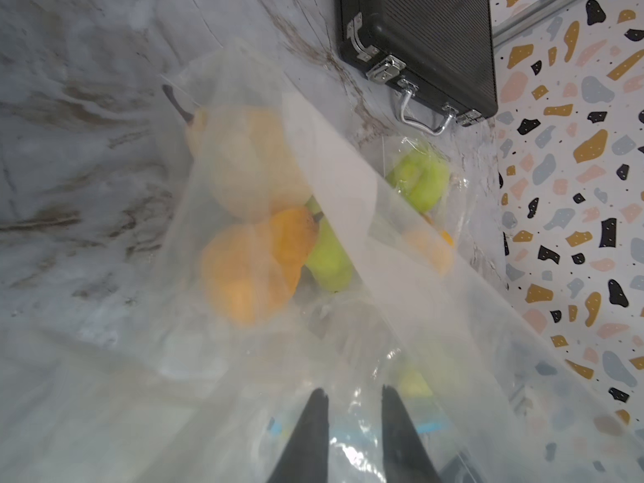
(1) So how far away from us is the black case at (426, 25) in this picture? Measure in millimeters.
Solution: 320 millimeters
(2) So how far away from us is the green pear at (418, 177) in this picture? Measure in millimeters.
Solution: 298 millimeters
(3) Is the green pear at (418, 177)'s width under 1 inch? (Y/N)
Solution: N
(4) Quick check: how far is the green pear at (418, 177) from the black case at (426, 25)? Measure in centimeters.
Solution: 17.1 centimeters
